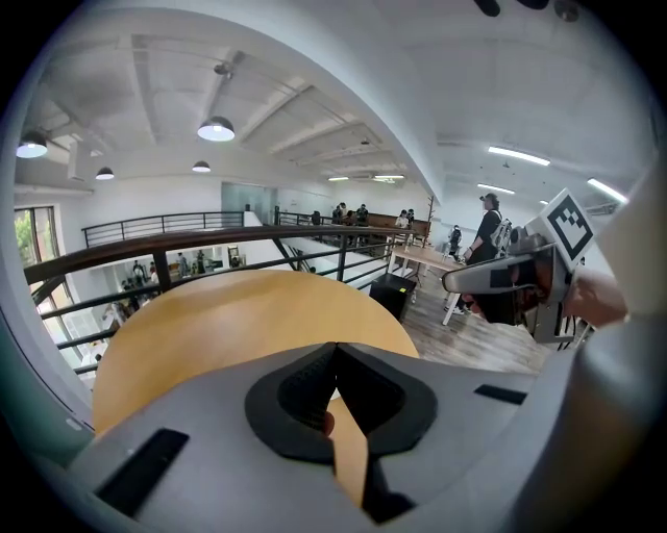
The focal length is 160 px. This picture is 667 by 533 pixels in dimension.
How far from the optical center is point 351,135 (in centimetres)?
394.6

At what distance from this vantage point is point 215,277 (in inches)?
27.28

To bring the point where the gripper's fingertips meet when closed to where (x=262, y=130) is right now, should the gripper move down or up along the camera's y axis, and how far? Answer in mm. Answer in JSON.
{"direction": "up", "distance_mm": 4541}

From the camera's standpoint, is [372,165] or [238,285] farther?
[372,165]

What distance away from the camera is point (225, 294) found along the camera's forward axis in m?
0.573

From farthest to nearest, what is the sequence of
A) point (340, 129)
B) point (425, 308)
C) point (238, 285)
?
point (340, 129) > point (425, 308) > point (238, 285)

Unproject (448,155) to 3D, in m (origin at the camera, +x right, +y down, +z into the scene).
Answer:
(3.439, -3.265, 3.501)

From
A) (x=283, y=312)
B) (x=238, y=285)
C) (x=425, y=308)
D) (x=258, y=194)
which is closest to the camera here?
(x=283, y=312)

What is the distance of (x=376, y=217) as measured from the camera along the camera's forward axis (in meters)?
6.681

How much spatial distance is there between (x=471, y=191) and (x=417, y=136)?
4407 millimetres

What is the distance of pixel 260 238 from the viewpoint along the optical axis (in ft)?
2.906

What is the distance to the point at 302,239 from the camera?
19.640ft

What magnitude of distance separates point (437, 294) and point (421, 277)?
2.649 feet

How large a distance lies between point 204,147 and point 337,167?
555.9 cm

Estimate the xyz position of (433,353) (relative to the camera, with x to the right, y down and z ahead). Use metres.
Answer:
(0.988, 0.887, 1.285)

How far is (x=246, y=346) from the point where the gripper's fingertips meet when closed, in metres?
0.384

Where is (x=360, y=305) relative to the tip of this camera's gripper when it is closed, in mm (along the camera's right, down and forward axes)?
(102, 117, 522)

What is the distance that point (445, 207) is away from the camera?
5.258m

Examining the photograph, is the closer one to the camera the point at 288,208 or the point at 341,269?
the point at 341,269

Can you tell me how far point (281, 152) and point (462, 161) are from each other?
22.217 feet

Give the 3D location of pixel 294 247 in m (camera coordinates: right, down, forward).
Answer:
(-1.618, -0.717, 6.368)

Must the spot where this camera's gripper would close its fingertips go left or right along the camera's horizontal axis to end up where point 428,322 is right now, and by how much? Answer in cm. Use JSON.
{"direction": "right", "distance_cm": 123.2}

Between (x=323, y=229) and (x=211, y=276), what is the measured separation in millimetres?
850

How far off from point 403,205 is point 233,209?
286.32 inches

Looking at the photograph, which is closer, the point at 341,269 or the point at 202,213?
the point at 341,269

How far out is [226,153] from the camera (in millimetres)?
4571

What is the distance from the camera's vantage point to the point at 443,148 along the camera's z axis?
323.5cm
